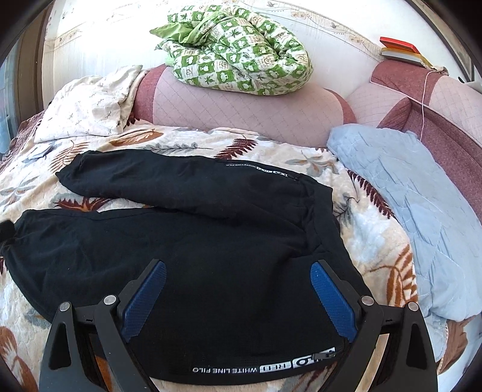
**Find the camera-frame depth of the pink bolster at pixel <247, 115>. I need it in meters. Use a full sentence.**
The pink bolster at pixel <247, 115> is at a depth of 0.502 meters.

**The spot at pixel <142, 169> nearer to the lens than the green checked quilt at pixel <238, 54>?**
yes

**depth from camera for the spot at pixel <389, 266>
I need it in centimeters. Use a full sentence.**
From where the picture was taken, the spot at pixel <389, 266> is about 17.8 centimeters away.

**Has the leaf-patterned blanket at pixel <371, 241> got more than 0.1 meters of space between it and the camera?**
yes

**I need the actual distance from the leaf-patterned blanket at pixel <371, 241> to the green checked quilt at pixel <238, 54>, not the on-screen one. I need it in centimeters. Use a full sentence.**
The distance of the leaf-patterned blanket at pixel <371, 241> from the green checked quilt at pixel <238, 54> is about 50.5 centimeters.

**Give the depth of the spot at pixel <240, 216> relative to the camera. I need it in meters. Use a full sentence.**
The distance between the lens and the spot at pixel <240, 216> is 0.231 meters.

